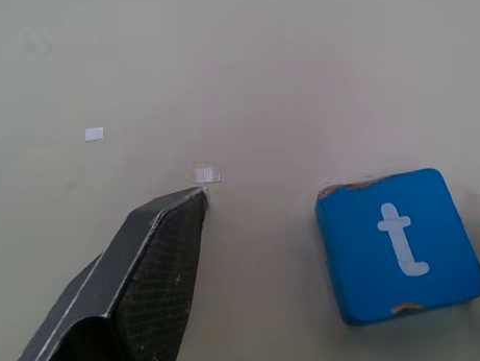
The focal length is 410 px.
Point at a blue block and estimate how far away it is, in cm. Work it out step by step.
Location: (402, 258)
Endpoints: (328, 260), (463, 229)
Apparent size = sqrt((463 - 328)^2 + (260 - 229)^2) = 139 px
Real size ≈ 3.3 cm
Distance from the camera = focal length * real size / apparent size = 410 * 3.3 / 139 = 9.7 cm
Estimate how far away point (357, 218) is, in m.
0.095
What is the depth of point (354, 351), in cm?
9.1
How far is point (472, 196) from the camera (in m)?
0.110
